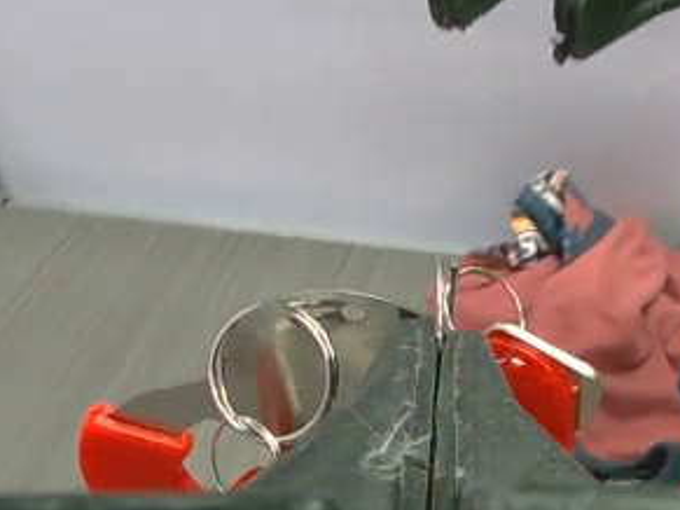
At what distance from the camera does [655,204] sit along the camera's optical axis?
78.4cm

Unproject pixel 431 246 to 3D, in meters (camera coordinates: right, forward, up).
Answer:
(0.088, 0.869, 0.008)

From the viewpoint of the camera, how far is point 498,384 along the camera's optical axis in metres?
0.113

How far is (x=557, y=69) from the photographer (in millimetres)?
735

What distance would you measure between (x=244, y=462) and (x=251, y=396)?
1.7 cm

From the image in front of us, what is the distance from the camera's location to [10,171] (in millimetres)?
981

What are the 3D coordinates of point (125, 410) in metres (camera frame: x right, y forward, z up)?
(-0.040, 0.177, -0.029)

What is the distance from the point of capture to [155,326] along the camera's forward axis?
0.769m

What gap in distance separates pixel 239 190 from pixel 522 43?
12.63 inches

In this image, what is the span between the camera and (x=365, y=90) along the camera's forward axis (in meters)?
0.800

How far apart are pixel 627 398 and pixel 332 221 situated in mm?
378

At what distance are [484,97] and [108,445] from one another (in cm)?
64.0

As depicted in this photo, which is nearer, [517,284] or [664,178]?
[517,284]

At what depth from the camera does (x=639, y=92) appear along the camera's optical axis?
726 mm

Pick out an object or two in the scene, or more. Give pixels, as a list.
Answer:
- keyring [276, 361]

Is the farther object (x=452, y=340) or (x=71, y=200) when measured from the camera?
(x=71, y=200)

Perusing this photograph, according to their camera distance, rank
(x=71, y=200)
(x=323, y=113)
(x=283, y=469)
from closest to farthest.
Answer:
(x=283, y=469) → (x=323, y=113) → (x=71, y=200)

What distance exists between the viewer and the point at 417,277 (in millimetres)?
785
